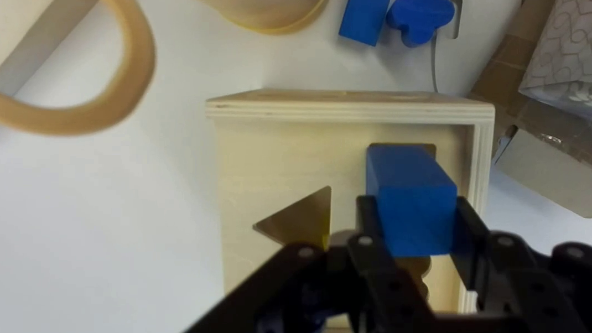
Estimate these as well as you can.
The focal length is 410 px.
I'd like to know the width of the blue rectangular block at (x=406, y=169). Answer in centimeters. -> 3 cm.
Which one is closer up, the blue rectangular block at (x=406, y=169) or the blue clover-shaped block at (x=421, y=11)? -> The blue rectangular block.
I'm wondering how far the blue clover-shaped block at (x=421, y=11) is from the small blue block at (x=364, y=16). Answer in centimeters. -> 4 cm.
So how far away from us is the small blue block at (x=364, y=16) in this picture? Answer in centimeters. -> 30 cm.
